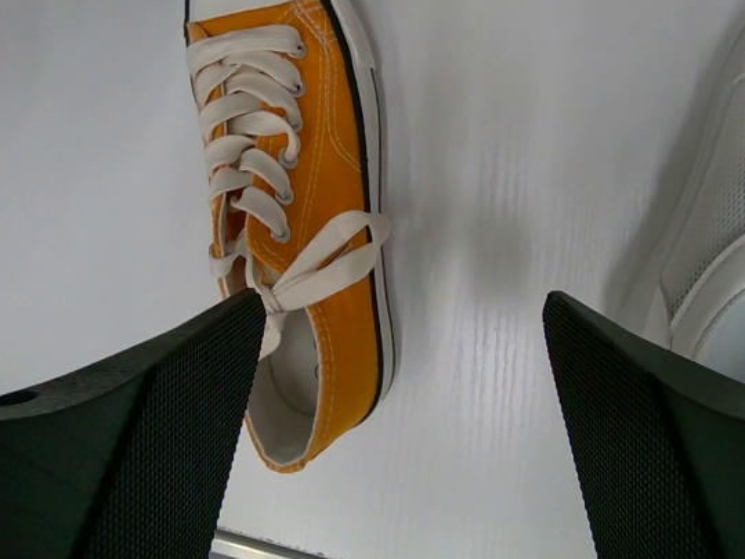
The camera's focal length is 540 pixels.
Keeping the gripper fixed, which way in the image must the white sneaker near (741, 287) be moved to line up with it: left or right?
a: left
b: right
a
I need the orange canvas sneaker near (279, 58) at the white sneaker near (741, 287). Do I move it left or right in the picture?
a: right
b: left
a
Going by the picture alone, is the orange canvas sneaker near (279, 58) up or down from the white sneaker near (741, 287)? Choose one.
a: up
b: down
a
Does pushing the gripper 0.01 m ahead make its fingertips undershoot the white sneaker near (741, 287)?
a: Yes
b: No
a
